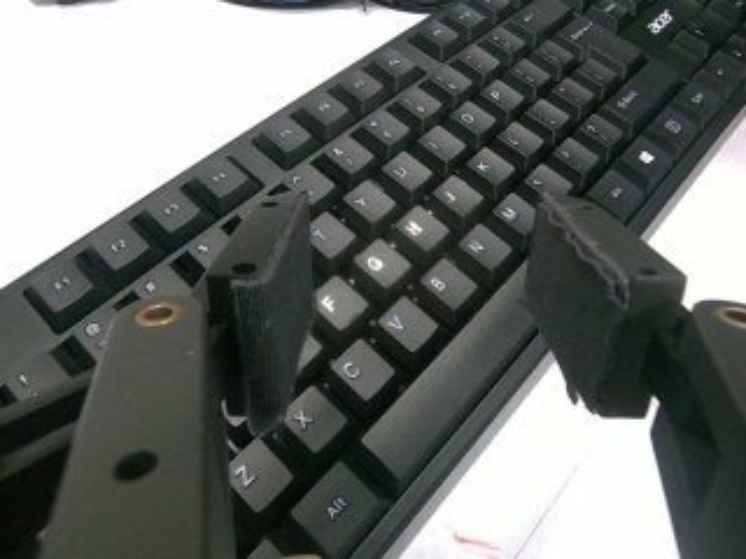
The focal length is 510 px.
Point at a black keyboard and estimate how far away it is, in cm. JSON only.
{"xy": [574, 98], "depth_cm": 19.8}
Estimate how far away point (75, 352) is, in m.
0.14
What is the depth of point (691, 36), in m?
0.23
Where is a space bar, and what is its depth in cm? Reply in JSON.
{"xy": [402, 441], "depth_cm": 13.2}
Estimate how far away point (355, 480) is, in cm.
12.6
